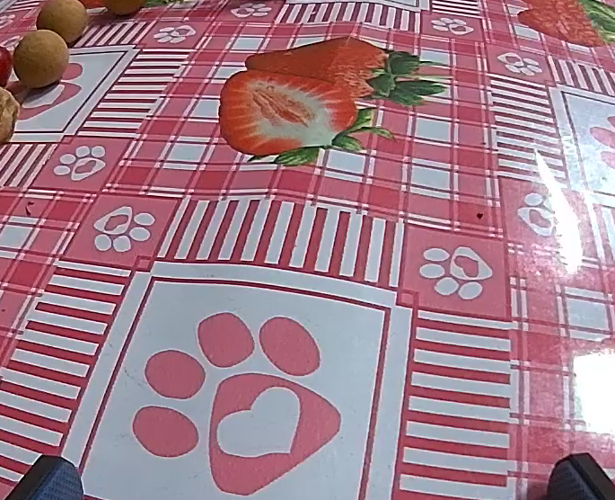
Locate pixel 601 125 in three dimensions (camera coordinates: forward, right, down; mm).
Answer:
(193, 116, -52)

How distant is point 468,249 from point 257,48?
133 mm

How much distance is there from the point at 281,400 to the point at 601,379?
8.1cm

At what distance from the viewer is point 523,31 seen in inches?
9.55

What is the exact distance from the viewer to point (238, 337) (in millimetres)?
133

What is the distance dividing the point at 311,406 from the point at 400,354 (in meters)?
0.025

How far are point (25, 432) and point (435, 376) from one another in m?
0.100

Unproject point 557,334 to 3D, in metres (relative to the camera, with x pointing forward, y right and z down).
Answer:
(0.132, 0.065, 0.021)

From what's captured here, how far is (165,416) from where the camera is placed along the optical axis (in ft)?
0.391

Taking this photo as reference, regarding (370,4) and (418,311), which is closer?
(418,311)

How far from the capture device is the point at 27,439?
0.377 ft

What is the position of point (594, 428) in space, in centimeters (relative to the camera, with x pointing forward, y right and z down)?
(11.4, 6.9, 4.1)

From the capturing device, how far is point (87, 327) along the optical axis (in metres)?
0.136

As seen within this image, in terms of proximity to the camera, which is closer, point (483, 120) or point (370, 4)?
point (483, 120)

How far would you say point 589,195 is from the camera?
0.546ft

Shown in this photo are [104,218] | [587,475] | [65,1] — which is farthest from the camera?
[65,1]

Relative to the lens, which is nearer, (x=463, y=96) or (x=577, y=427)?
(x=577, y=427)

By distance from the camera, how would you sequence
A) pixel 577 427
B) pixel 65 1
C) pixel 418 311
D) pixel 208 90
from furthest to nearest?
pixel 65 1 → pixel 208 90 → pixel 418 311 → pixel 577 427

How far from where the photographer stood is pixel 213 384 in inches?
4.90

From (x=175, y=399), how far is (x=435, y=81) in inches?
6.14

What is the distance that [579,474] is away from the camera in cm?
9.1

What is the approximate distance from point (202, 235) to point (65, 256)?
0.138ft

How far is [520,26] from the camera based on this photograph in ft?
0.809
